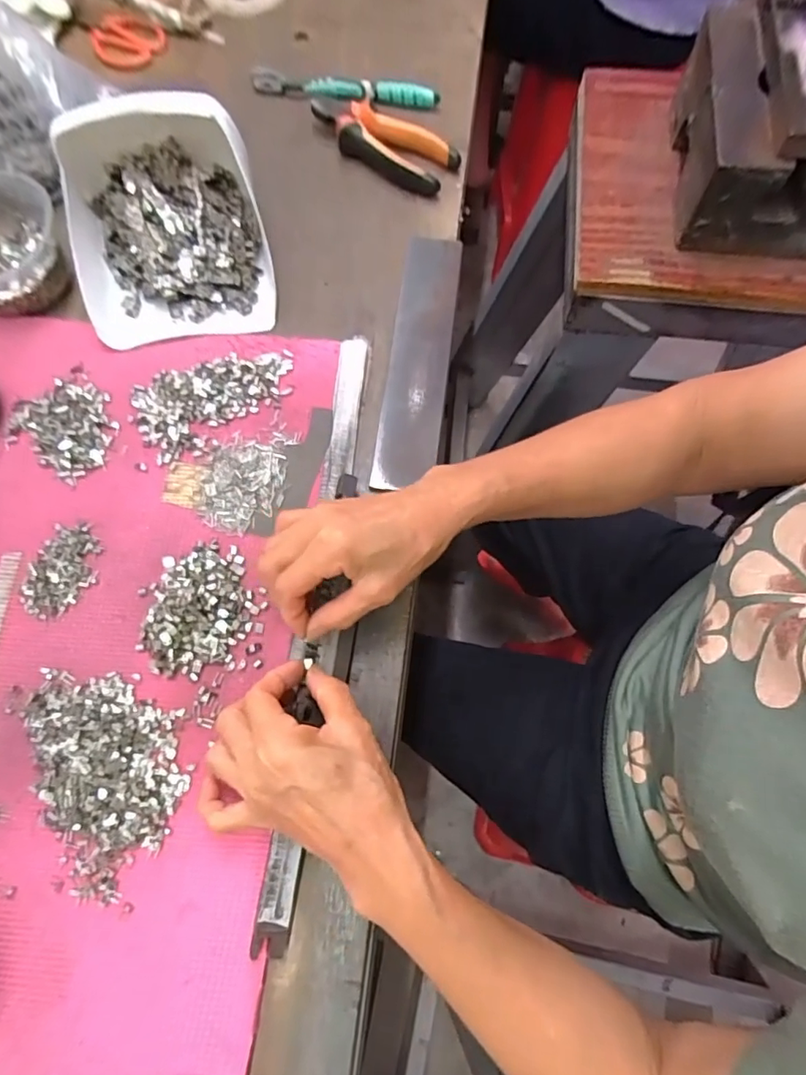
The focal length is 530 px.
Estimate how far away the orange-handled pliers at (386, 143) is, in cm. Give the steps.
Edges: (310, 103), (439, 179)
Real size parallel to the image plane ≈ 14.0 cm
Size in pixels = √((439 - 310)² + (179 - 103)²) = 150 px
Distance = focal length · real size / size in pixels = 530 · 14.0 / 150 = 49.5 cm
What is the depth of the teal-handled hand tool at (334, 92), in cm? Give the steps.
Edges: (251, 79), (440, 99)
Real size parallel to the image plane ≈ 18.8 cm
Size in pixels = √((440 - 251)² + (99 - 79)²) = 190 px
Distance = focal length · real size / size in pixels = 530 · 18.8 / 190 = 52.4 cm
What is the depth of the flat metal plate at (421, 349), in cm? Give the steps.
Edges: (441, 239), (400, 488)
Real size parallel to the image plane ≈ 20.9 cm
Size in pixels = √((441 - 400)² + (488 - 239)²) = 252 px
Distance = focal length · real size / size in pixels = 530 · 20.9 / 252 = 44.0 cm
